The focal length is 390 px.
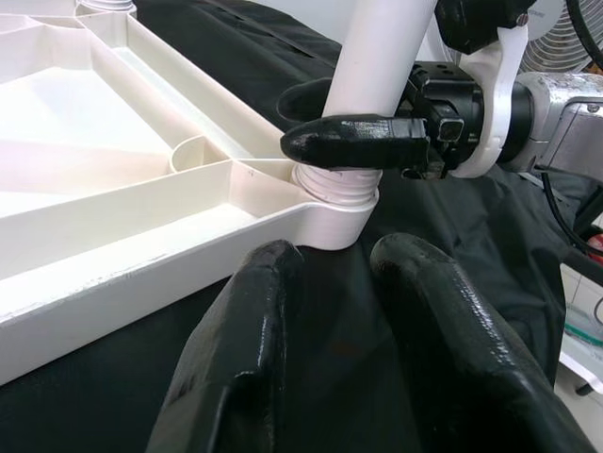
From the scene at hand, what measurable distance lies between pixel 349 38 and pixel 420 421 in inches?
5.29

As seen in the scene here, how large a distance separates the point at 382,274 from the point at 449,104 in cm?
10.4

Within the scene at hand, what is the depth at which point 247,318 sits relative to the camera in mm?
62

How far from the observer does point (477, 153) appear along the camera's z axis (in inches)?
6.56

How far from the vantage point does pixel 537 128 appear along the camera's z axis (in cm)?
17.2

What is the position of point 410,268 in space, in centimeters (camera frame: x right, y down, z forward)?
(2.1, 0.9, 7.4)

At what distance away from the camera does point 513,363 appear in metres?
0.055

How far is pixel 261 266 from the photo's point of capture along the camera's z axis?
0.077 metres

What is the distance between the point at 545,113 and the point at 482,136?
1.27 inches

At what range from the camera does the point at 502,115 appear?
0.521 feet

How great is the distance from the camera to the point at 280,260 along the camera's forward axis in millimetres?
83

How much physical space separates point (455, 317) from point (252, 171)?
12.4cm

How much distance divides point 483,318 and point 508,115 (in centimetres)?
12.9

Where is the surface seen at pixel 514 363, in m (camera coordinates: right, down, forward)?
(0.031, 0.020, 0.055)

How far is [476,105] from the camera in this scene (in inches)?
6.34

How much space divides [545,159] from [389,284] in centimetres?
14.5

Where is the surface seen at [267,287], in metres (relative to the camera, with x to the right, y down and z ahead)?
(-0.007, 0.011, 0.070)

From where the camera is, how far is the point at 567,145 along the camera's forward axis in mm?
175
